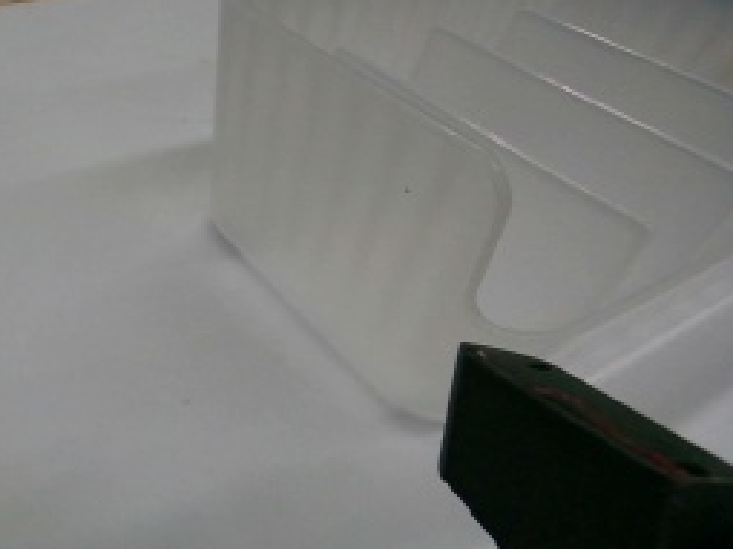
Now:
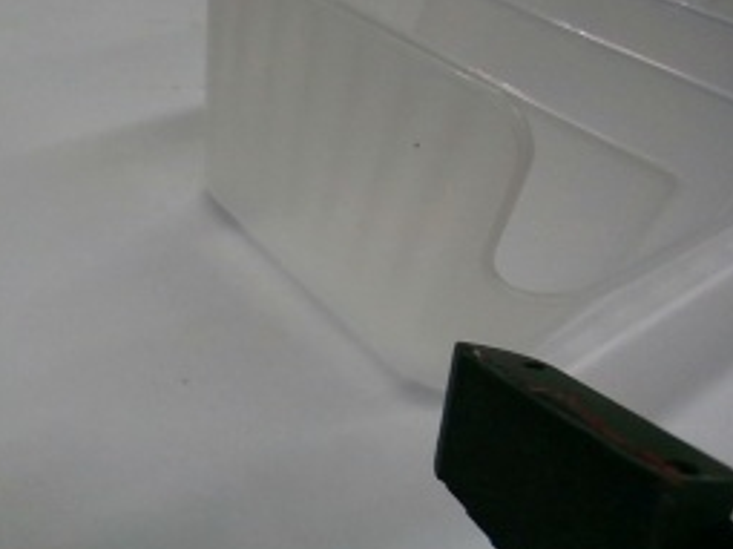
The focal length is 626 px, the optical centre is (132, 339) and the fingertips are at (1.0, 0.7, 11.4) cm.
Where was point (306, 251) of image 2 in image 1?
[303, 282]
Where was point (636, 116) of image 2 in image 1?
[613, 169]
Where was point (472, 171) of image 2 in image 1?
[456, 215]
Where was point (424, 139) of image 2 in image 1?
[414, 183]
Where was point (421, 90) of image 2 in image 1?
[412, 137]
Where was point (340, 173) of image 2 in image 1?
[337, 211]
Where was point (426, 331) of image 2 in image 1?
[414, 362]
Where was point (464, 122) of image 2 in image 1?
[451, 169]
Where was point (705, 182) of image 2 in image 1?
[677, 232]
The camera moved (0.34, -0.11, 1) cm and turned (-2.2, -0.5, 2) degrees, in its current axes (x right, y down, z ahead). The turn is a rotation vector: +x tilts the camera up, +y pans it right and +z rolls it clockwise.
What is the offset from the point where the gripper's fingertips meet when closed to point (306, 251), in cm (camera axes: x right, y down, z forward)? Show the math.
Match in image 1: (303, 282)
Lens distortion: small
With the camera's turn undone = (303, 282) rotated by (2.2, 0.5, -2) degrees = (307, 251)
Parallax in x = 307 - 306 = 1 px, too small to triangulate
Depth: about 20.2 cm
Right of the camera = (x - centre x) * depth / focal length = (306 - 132) * 20.2 / 626 = 5.6 cm
Down from the camera = (y - centre y) * depth / focal length = (251 - 339) * 20.2 / 626 = -2.8 cm
From the fingertips = (right, down, depth) - fingertips = (5.6, -2.8, 20.2) - (1.0, 0.7, 11.4) = (4.6, -3.5, 8.8) cm
Between the fingers? no
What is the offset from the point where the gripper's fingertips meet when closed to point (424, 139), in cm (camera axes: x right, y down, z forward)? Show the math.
Match in image 1: (414, 183)
Lens distortion: small
With the camera's turn undone = (414, 183) rotated by (2.2, 0.5, -2) degrees = (418, 146)
Parallax in y = 146 - 139 = 7 px, too small to triangulate
Depth: about 14.2 cm
Right of the camera = (x - centre x) * depth / focal length = (424 - 132) * 14.2 / 626 = 6.6 cm
Down from the camera = (y - centre y) * depth / focal length = (139 - 339) * 14.2 / 626 = -4.5 cm
From the fingertips = (right, down, depth) - fingertips = (6.6, -4.5, 14.2) - (1.0, 0.7, 11.4) = (5.6, -5.2, 2.8) cm
Between the fingers? no
